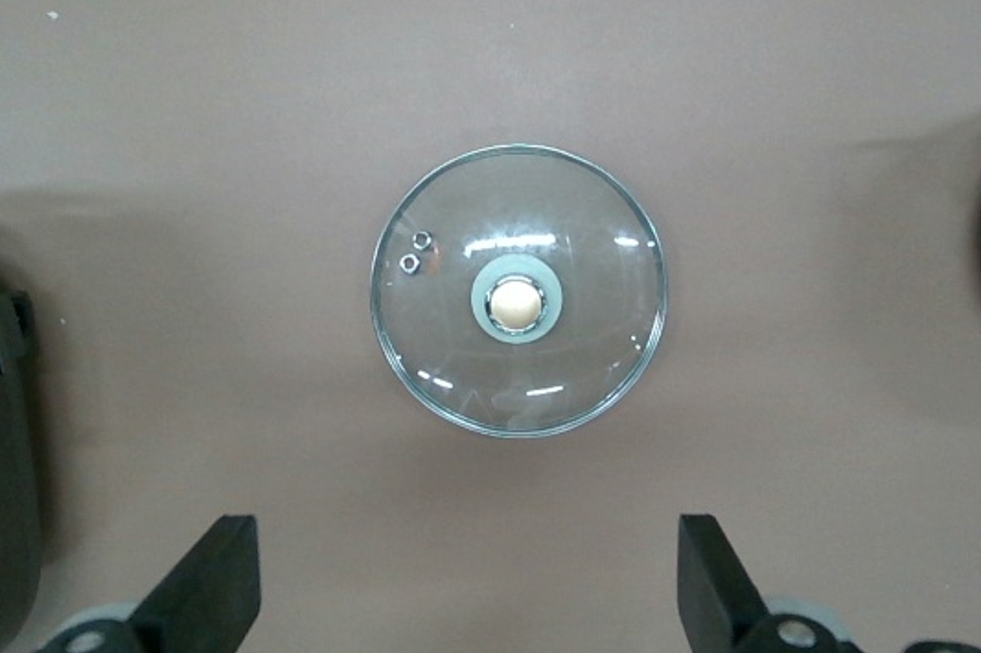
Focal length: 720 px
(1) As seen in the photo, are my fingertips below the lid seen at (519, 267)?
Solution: yes
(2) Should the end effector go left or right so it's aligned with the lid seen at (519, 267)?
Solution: right
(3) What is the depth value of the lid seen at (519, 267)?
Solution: 56.4 centimetres
